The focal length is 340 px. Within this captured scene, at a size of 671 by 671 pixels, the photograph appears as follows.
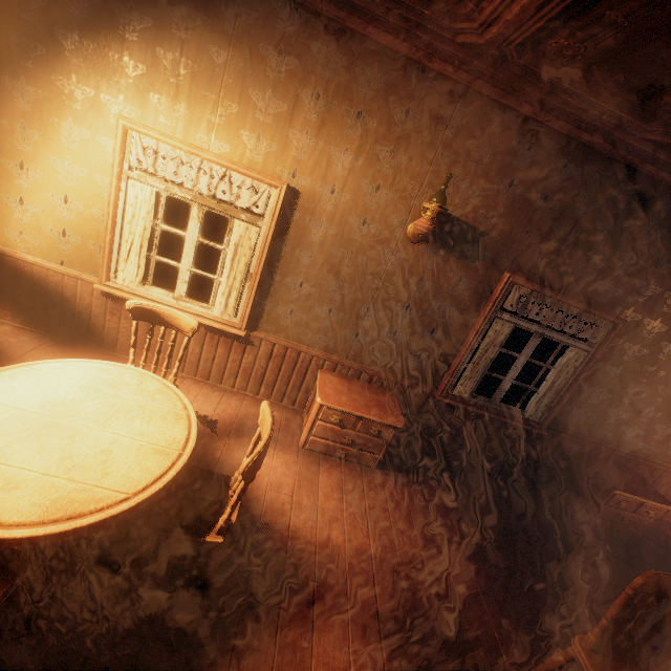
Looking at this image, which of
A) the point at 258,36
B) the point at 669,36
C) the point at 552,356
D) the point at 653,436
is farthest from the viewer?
the point at 653,436

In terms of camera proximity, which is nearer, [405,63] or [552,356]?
[405,63]

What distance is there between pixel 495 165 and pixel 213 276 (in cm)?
304

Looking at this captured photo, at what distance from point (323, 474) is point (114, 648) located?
1.98 m

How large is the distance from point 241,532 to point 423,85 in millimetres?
4038

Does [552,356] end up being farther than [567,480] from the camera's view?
No

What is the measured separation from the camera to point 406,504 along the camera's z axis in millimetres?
3500

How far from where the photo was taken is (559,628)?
288cm

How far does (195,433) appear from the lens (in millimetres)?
2283

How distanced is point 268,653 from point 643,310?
4.83m

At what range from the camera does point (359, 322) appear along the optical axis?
3822 mm

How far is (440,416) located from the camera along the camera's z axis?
431cm

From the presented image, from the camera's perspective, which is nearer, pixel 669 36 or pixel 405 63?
pixel 669 36

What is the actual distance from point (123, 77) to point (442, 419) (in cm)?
484

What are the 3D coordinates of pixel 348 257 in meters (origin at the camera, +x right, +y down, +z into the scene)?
(0.14, -0.82, 3.53)

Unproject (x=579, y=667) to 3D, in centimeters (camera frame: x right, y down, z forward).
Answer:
(192, 261, 264)

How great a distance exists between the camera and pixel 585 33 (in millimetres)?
2092

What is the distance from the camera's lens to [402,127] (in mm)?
3072

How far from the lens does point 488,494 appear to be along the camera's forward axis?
414 centimetres

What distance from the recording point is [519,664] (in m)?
2.48

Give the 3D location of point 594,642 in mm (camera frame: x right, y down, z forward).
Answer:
(1693, 2001, 2189)

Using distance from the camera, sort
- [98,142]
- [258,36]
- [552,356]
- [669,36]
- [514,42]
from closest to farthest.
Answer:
[669,36] → [514,42] → [258,36] → [98,142] → [552,356]

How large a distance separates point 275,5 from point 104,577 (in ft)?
14.2
